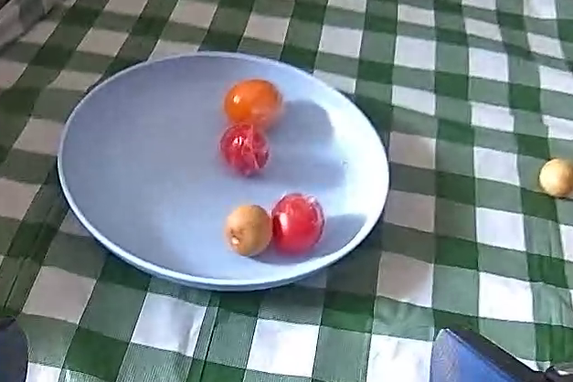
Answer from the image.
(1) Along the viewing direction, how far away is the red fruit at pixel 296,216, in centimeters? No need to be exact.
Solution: Somewhere near 37 cm.
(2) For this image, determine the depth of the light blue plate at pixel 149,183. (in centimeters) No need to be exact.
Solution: 41 cm from the camera.
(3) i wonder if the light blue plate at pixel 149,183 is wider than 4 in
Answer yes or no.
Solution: yes
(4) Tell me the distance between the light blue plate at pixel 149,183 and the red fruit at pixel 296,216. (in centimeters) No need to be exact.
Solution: About 10 cm.
